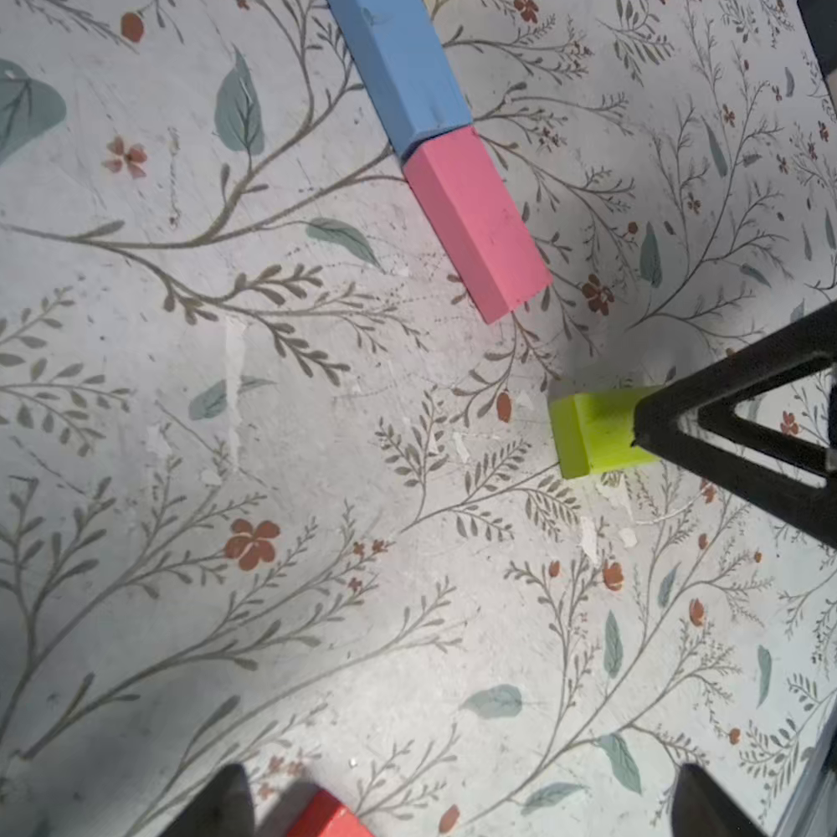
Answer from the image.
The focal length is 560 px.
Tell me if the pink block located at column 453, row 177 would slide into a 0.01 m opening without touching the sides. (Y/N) N
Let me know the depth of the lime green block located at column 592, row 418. roughly 0.217 m
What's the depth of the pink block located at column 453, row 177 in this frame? roughly 0.196 m
